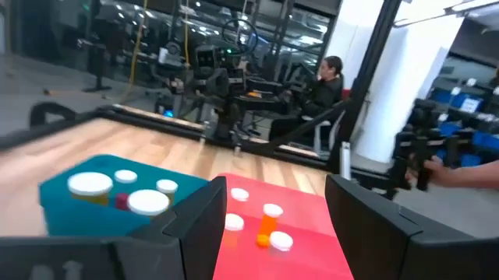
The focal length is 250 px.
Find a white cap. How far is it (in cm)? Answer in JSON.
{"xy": [89, 183], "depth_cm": 30.1}
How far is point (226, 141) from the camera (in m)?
0.795
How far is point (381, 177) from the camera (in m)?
0.929
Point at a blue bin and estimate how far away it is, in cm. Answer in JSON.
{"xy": [76, 218], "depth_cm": 28.4}
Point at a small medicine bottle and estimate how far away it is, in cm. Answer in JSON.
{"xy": [273, 211], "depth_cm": 38.0}
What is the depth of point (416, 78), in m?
3.853
